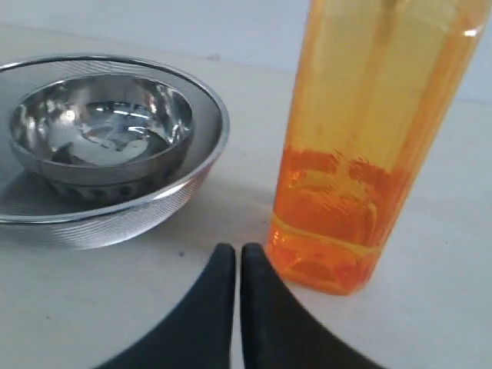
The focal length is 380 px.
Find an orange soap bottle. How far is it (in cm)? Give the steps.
Location: (361, 154)
Edges: (288, 123), (428, 150)
Span in the image = sqrt((428 - 288)^2 + (150 - 123)^2) = 143 px
Real span ≈ 6.9 cm
Distance from the camera = focal length * real span / span in the image = 380 * 6.9 / 143 = 18.3 cm
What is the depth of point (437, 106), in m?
0.171
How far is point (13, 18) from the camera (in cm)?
61.3
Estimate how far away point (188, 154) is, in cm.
29.1
